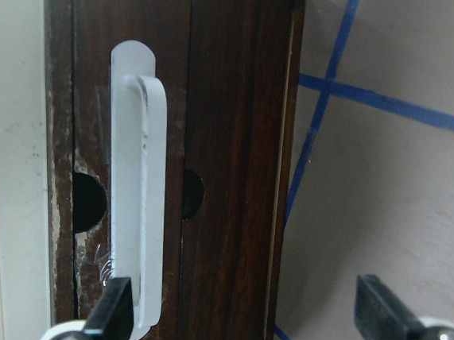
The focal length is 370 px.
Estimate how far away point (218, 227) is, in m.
0.301
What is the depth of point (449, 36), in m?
0.229
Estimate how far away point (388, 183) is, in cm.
26.8
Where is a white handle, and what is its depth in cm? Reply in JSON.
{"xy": [138, 94], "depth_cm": 22.9}
